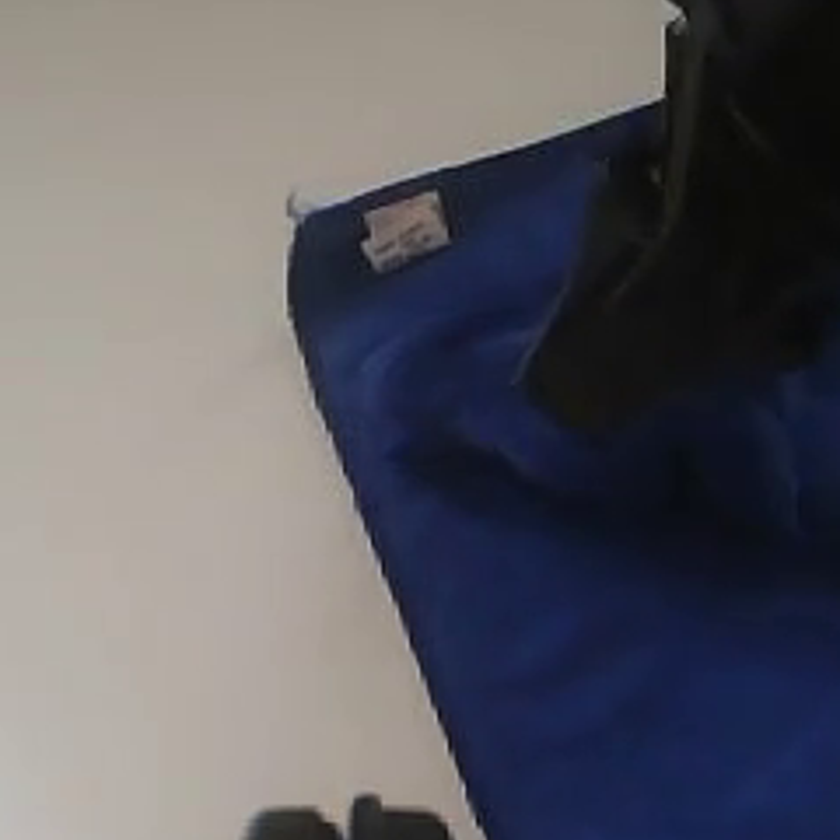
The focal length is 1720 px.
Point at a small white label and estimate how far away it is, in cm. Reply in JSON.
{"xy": [407, 236], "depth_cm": 52.3}
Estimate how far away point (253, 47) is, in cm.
62.9
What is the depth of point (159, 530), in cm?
48.2
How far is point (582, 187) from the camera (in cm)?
52.1
